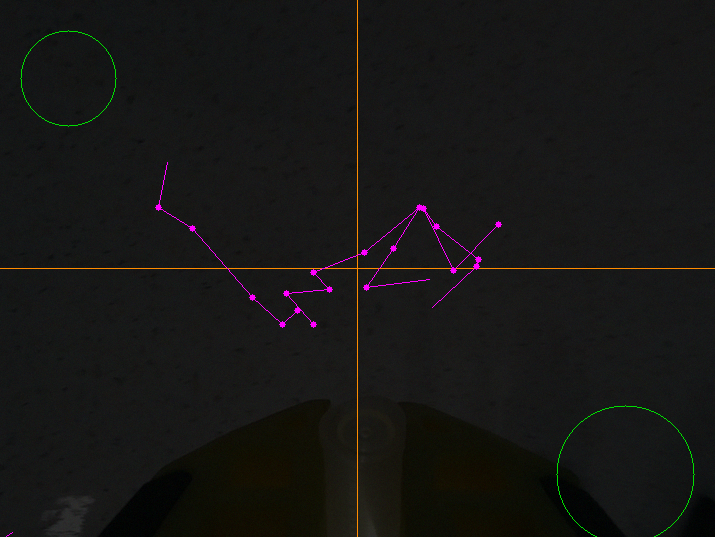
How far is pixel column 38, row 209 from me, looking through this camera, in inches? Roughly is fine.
7 in

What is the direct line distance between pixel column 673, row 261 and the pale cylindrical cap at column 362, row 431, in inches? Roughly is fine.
9 in

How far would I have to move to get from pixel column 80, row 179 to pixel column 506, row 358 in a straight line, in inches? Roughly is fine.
8 in

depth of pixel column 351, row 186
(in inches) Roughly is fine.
8 in

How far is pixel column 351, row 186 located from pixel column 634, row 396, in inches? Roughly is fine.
8 in

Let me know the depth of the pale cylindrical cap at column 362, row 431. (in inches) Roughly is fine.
3 in

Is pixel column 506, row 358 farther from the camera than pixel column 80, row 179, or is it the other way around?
pixel column 506, row 358

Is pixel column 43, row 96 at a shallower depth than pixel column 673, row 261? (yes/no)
yes

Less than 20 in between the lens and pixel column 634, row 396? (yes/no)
yes

